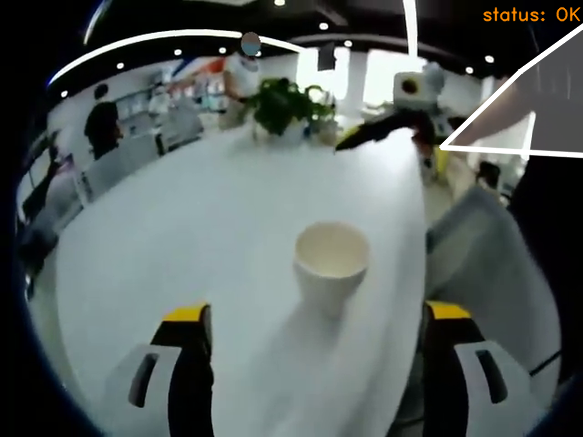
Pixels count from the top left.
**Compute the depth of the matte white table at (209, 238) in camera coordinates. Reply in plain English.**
That's 33.7 centimeters.

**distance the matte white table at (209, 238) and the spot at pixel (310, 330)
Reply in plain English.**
About 25.2 centimeters, straight-line.

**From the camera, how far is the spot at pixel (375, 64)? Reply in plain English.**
It's 350.3 centimeters away.

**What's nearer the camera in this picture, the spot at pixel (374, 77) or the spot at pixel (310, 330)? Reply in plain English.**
Pretty sure it's the spot at pixel (310, 330).

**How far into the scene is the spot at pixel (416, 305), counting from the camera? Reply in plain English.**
Around 24.1 centimeters.

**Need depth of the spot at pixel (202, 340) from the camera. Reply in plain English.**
Its depth is about 6.6 centimeters.

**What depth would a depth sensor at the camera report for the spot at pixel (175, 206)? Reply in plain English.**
I'd say 41.7 centimeters.

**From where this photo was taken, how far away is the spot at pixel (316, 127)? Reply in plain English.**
Its depth is about 80.9 centimeters.

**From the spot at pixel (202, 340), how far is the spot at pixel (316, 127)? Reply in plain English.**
They're about 89.7 centimeters apart.

